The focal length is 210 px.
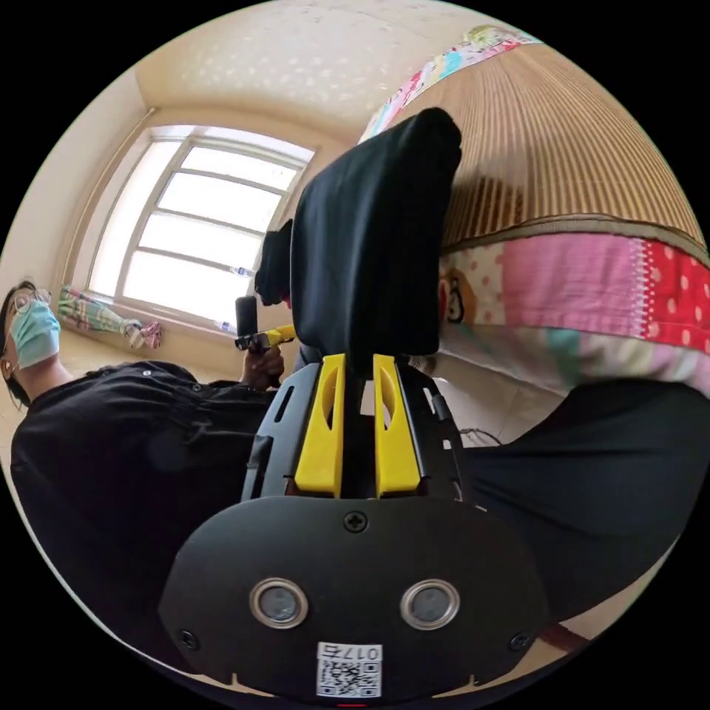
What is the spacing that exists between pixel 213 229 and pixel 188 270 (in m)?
0.39

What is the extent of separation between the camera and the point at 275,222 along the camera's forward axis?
1.39 meters

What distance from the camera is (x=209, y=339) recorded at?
4.417 feet

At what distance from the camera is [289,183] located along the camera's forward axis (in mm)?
1394

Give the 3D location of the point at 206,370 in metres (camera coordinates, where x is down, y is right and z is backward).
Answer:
(0.070, -1.165, -1.389)

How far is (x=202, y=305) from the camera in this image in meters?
1.39

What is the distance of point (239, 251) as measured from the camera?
55.37 inches

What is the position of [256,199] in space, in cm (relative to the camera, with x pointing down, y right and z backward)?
(-137.5, -84.0, -132.8)

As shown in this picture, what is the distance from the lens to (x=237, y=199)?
4.140 feet

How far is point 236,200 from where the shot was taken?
1261mm

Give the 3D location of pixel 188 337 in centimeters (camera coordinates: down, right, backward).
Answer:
(-17.7, -125.0, -126.4)

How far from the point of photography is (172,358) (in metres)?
1.23

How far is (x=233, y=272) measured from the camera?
1.41 m
